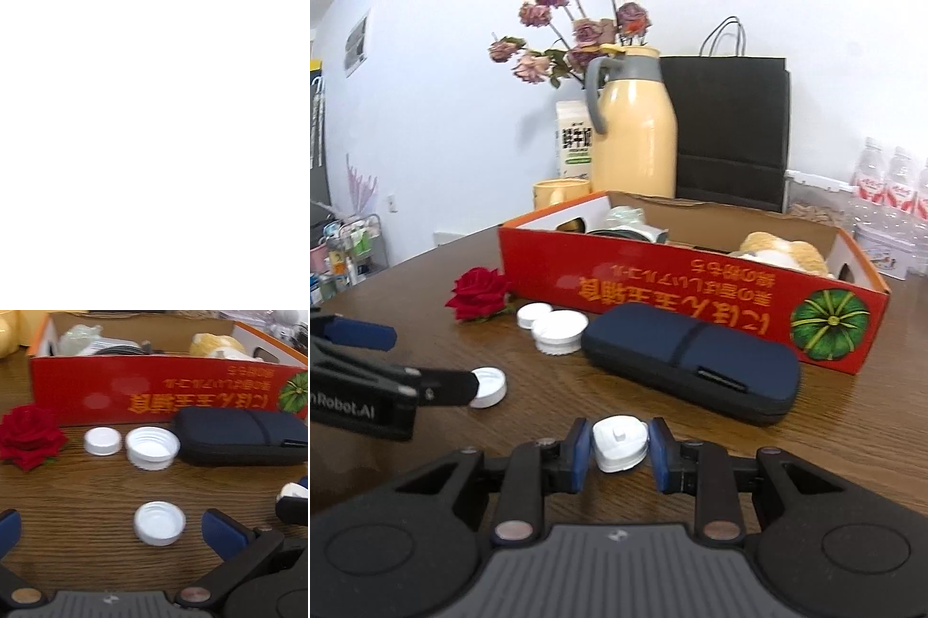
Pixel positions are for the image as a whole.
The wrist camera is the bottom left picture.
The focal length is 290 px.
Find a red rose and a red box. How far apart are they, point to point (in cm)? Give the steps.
Red rose: pixel (28, 437), depth ≈ 20.9 cm
Red box: pixel (175, 389), depth ≈ 25.7 cm
Difference in the image plane ≈ 12.8 cm
Depth difference = 25.7 - 20.9 = 4.8 cm
Distance = √(difference in the image plane² + depth difference²) = √(12.8² + 4.8²) = 13.7 cm
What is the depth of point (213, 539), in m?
0.123
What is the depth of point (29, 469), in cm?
22.0
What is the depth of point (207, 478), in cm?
21.7
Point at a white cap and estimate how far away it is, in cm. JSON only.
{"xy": [160, 523], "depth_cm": 16.9}
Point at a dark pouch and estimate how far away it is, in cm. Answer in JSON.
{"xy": [244, 435], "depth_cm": 21.9}
